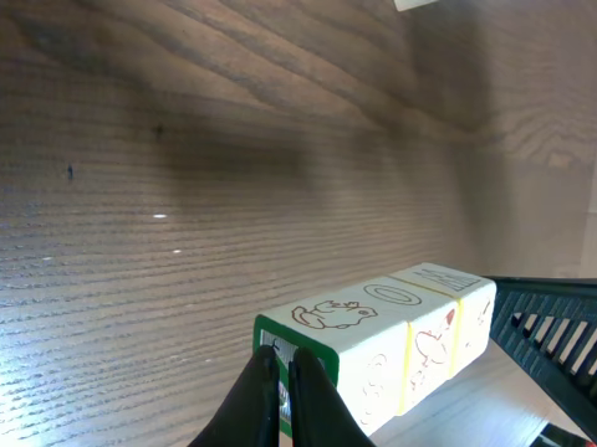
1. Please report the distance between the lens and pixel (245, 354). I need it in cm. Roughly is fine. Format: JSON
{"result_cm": 21}
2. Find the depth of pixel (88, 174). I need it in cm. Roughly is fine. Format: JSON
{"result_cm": 15}
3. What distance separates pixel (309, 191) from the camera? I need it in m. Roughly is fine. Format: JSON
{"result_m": 0.23}
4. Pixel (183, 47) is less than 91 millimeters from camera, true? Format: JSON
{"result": false}
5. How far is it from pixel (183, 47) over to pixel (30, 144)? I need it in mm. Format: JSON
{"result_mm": 72}
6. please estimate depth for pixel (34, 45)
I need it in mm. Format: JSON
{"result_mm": 129}
